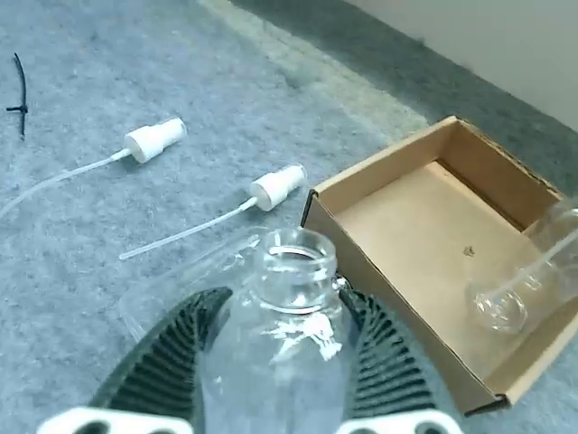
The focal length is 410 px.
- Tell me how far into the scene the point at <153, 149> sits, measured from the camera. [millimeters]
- 292 millimeters
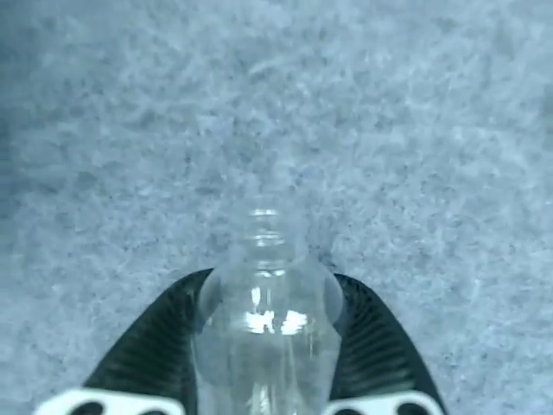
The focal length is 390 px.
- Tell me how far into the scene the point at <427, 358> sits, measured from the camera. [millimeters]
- 129 millimeters
